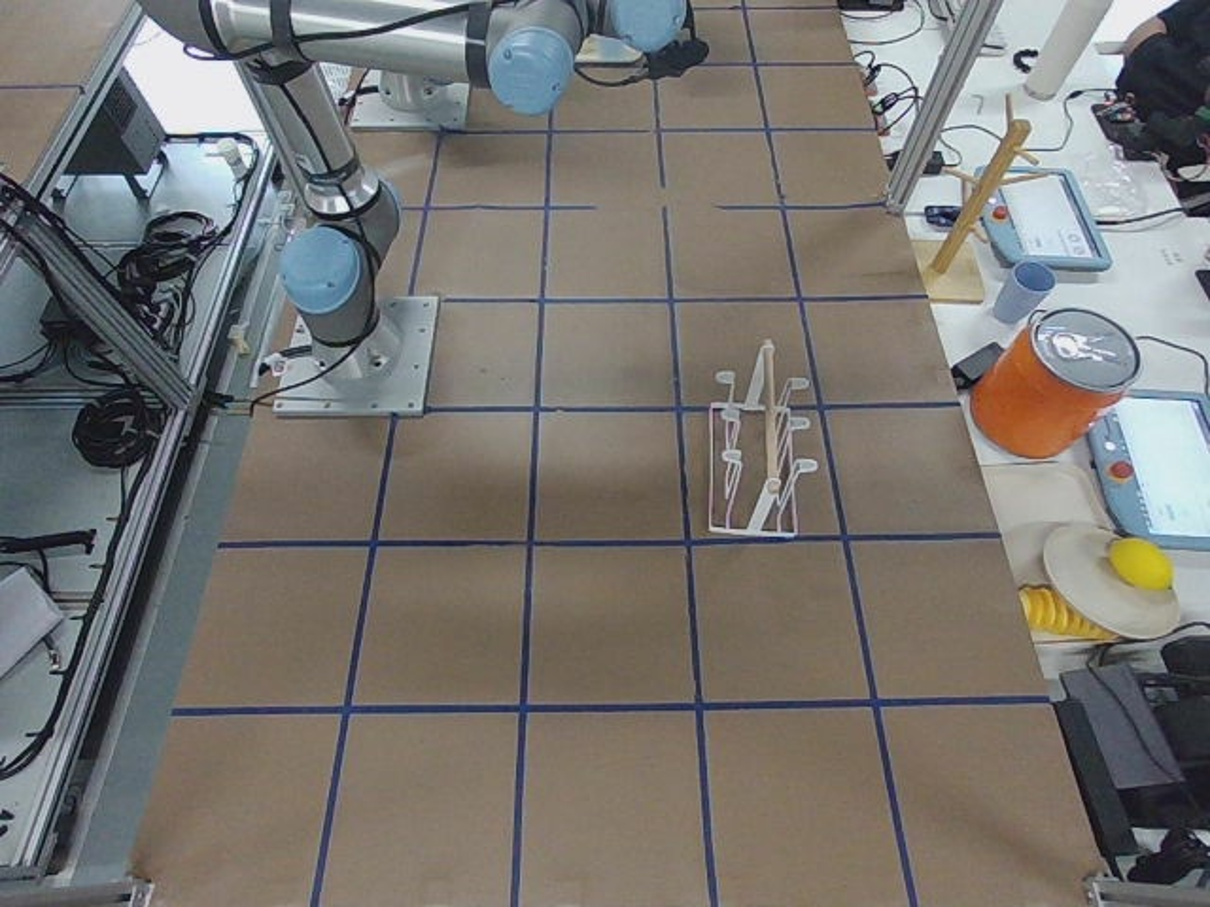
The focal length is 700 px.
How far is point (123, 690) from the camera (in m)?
1.73
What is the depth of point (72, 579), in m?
1.71
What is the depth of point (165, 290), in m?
2.14
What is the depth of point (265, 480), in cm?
111.4
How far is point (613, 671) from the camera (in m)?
0.97
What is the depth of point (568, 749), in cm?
92.0
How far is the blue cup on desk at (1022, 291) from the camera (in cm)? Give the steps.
Real span ≈ 12.5 cm
Edges: (999, 317), (1045, 265)
Span in the image = sqrt((1045 - 999)^2 + (317 - 265)^2) = 69 px
Depth = focal length * real span / span in the image = 700 * 12.5 / 69 = 126.8 cm
